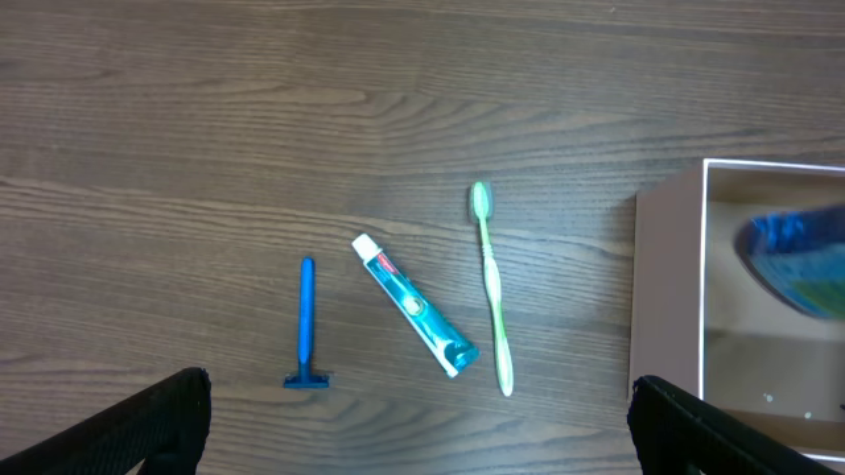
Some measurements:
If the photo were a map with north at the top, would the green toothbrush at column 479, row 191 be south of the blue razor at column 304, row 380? no
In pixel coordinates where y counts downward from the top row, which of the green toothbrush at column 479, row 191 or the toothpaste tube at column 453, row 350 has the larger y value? the toothpaste tube
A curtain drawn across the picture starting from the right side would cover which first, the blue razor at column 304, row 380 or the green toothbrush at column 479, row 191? the green toothbrush
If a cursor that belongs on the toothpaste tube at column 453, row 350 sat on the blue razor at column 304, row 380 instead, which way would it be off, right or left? left
